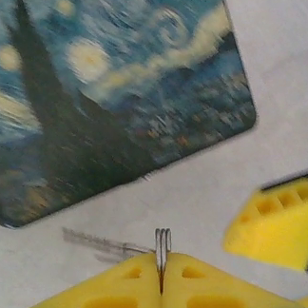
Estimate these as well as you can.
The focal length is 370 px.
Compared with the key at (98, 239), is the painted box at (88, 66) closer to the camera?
Yes.
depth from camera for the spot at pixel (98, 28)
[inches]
Roughly 10.2 inches from the viewpoint.
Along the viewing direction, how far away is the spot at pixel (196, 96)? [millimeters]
307 millimeters from the camera.
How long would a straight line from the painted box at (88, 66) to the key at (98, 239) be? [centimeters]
I get 16.2 centimeters.
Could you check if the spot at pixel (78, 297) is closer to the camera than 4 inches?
Yes.
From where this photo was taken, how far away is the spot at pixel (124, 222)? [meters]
Roughly 0.357 meters from the viewpoint.
